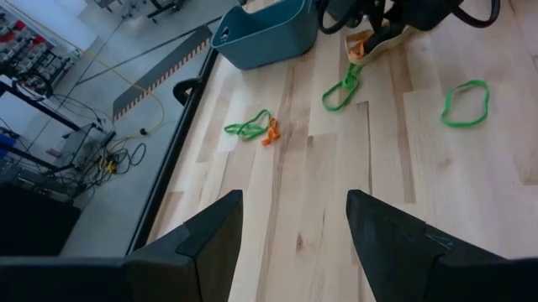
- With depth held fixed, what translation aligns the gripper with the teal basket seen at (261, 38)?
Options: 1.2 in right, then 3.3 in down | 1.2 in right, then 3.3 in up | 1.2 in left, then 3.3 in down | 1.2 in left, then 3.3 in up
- 1.2 in left, then 3.3 in up
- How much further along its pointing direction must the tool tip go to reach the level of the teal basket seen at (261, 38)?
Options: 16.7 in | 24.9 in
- 16.7 in
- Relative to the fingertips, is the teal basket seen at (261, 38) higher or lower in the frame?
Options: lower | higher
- higher
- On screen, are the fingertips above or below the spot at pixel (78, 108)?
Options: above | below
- below
